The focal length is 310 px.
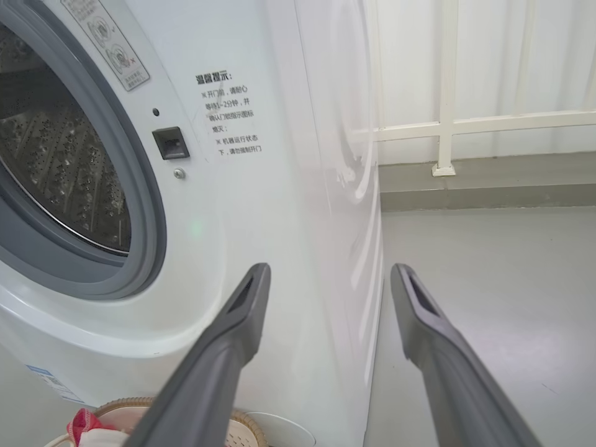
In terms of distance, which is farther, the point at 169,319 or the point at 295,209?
the point at 169,319

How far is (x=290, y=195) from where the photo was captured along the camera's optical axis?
0.610 feet

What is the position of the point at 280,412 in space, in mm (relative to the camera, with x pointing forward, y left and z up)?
(338, 19, -210)

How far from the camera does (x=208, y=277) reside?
274mm

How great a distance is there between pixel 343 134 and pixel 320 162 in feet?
0.264

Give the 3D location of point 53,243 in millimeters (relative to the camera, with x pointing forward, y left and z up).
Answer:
(419, 326, -26)

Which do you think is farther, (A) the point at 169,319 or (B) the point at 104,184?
(B) the point at 104,184

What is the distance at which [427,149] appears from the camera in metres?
0.987

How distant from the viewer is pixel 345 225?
0.949 feet

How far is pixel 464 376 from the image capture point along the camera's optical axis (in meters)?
0.059

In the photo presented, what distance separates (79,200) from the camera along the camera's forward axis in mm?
500

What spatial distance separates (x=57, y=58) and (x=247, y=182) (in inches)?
6.00

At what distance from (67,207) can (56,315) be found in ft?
0.534

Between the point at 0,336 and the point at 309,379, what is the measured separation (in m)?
0.520

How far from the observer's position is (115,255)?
42.1cm

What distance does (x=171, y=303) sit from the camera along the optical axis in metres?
0.322

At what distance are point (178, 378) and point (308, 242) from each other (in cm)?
14.2

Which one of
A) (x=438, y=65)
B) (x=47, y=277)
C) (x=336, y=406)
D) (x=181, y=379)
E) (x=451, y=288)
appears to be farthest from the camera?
(x=438, y=65)

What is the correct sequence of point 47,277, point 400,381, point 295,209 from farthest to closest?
1. point 400,381
2. point 47,277
3. point 295,209

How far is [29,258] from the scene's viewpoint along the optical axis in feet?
1.243

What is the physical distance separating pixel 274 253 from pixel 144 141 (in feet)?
0.401

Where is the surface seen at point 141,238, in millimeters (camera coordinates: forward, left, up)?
(275, 137, -13)

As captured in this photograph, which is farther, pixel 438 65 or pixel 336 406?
pixel 438 65
